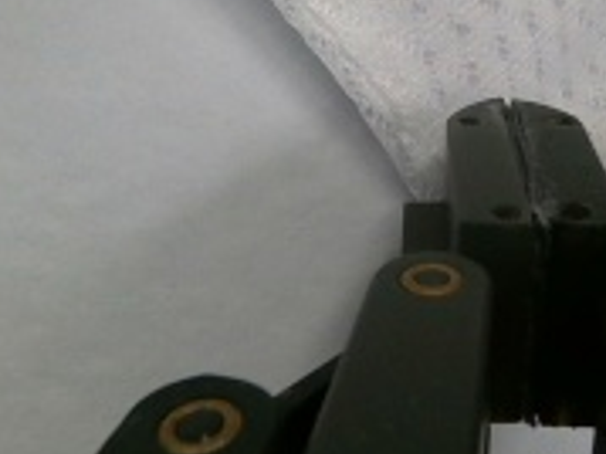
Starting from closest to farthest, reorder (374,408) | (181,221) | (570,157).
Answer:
(374,408), (570,157), (181,221)

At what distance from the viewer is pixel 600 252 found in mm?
74

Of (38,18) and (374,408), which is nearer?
(374,408)

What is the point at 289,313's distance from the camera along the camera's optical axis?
0.11m

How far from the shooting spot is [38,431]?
98 mm

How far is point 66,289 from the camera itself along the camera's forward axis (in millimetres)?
101

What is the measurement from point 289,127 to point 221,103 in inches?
0.40

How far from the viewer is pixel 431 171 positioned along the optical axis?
0.345 feet

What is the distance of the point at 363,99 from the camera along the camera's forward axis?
10.9 centimetres

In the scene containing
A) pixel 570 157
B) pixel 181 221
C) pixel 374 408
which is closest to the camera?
pixel 374 408

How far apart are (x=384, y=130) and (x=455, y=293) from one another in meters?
0.05

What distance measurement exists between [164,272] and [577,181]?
0.06m

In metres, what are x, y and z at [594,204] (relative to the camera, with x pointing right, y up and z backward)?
(0.032, 0.002, -0.076)

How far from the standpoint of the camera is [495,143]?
0.288 ft

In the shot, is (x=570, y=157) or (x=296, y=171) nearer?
(x=570, y=157)

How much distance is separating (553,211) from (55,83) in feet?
0.22

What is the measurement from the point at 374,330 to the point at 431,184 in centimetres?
4.3

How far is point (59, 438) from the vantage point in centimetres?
9.8

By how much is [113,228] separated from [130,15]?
3.1 cm

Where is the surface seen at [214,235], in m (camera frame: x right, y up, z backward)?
(-0.012, -0.001, -0.106)

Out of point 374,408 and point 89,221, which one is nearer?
point 374,408

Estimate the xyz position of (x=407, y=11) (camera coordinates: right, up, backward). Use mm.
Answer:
(17, 35, -115)

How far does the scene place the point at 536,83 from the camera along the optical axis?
4.67 inches
